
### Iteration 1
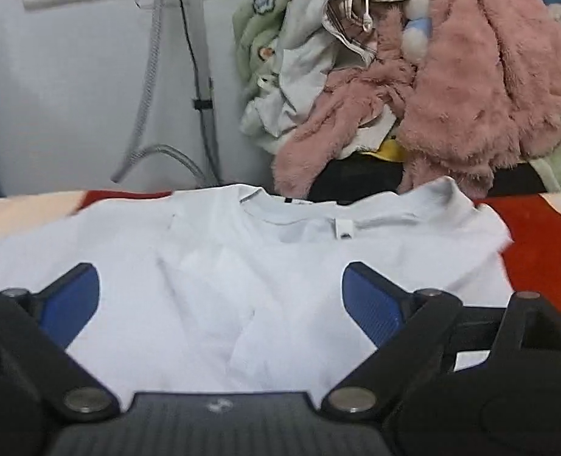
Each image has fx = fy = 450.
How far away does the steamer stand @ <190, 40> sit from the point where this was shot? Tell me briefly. I'd estimate 1.069 m.
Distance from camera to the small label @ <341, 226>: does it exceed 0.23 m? yep

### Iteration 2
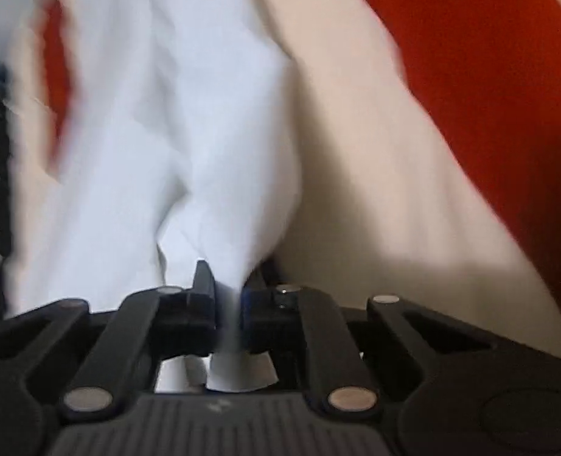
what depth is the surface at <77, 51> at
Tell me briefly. Roughly 0.485 m.
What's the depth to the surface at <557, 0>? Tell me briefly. 0.154 m from the camera.

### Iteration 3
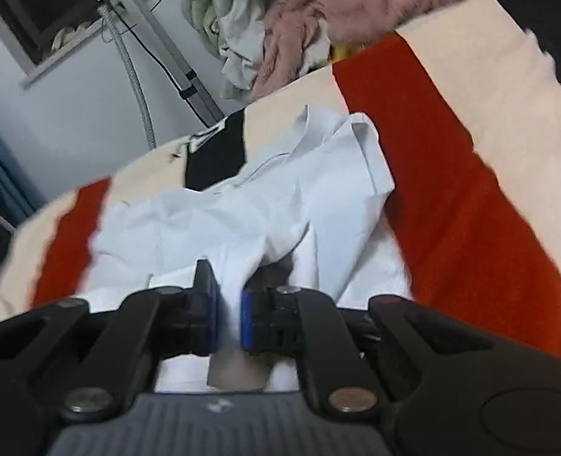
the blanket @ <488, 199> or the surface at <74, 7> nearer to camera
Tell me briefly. Should be the blanket @ <488, 199>.
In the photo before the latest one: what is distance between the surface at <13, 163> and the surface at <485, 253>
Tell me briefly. Roughly 0.613 m in a straight line.
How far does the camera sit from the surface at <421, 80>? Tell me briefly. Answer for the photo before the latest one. Maybe 0.202 m.
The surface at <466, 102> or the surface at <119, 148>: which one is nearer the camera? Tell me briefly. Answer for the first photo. The surface at <466, 102>, it seems.
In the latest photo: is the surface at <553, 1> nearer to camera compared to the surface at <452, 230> nope
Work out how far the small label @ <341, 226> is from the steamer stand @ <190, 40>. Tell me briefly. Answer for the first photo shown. About 0.878 m.
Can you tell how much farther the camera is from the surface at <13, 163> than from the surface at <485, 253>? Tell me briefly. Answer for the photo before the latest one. Around 0.389 m, I think.
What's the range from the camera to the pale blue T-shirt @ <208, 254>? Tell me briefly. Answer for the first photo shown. The pale blue T-shirt @ <208, 254> sits about 0.356 m away.
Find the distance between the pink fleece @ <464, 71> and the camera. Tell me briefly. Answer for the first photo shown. Approximately 0.785 m.
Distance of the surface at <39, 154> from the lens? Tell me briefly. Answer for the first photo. 1.526 m.
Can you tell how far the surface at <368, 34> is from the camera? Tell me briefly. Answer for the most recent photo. I'd estimate 0.870 m.
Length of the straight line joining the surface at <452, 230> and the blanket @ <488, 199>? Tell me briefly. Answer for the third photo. It comes to 0.034 m.
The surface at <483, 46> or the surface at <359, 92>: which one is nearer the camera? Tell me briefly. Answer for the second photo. Going with the surface at <483, 46>.
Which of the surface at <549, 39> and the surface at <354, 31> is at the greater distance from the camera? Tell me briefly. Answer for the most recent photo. The surface at <354, 31> is further away.
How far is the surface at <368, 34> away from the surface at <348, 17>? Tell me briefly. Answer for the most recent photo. About 0.055 m.
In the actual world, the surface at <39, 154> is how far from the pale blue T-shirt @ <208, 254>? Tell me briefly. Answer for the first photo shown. Looks like 1.477 m.
